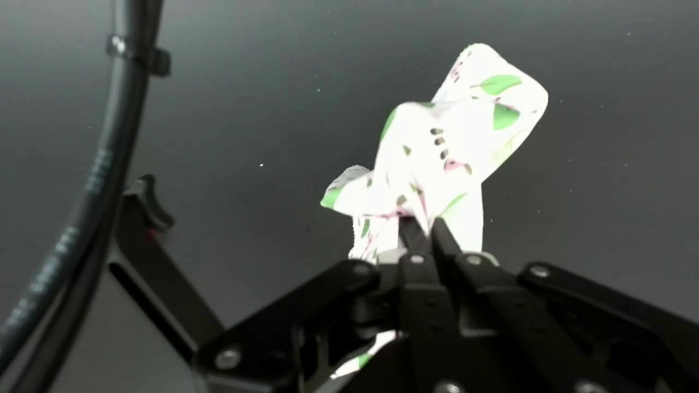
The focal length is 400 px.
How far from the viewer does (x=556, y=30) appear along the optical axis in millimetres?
339

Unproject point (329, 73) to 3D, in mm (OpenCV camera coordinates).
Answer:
(-21, -117, 375)

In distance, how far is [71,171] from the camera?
45.2 cm

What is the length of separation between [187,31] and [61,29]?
0.128 meters

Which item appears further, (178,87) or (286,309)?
(178,87)

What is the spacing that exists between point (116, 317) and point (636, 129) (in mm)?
630

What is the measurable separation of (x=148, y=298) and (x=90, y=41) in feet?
1.029

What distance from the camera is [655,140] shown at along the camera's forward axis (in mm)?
364

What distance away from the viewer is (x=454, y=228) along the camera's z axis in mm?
184

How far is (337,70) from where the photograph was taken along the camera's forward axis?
37.3 centimetres

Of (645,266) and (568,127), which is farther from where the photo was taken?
(645,266)

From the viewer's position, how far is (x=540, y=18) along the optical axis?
337 millimetres

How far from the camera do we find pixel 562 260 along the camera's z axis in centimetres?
42.3

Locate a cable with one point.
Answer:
[104, 153]

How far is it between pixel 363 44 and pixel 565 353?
330 mm

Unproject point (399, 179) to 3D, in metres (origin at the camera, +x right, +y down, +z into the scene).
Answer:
(0.021, -0.009, 0.181)

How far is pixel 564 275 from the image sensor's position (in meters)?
0.120

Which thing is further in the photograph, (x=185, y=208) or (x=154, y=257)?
(x=185, y=208)
